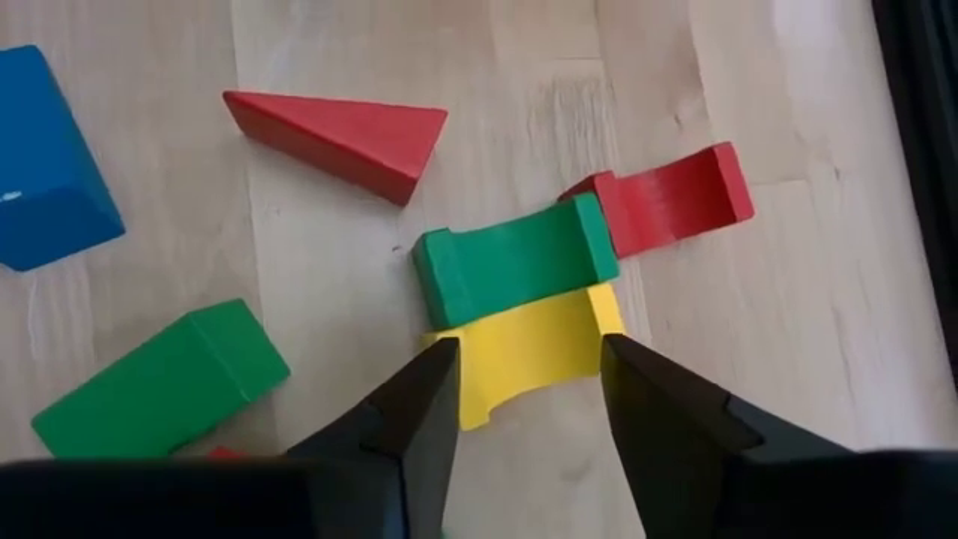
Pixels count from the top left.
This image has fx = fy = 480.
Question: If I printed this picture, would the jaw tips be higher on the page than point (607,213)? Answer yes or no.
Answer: No.

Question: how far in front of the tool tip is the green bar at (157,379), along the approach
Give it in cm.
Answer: 1.6 cm.

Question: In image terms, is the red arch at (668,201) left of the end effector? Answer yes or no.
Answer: No.

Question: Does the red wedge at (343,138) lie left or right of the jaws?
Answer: Left.

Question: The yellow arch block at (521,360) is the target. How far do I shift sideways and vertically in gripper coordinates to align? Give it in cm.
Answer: 0.3 cm to the right; 2.7 cm down.

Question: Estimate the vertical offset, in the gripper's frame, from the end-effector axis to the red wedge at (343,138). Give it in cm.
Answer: 4.3 cm up.

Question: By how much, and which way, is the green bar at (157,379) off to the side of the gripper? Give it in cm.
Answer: 9.9 cm to the left.

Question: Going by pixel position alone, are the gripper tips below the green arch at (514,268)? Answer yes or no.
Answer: Yes.

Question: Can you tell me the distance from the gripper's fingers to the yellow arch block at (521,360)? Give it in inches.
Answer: 2.0 in.

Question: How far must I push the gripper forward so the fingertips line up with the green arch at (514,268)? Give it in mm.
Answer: 57 mm.

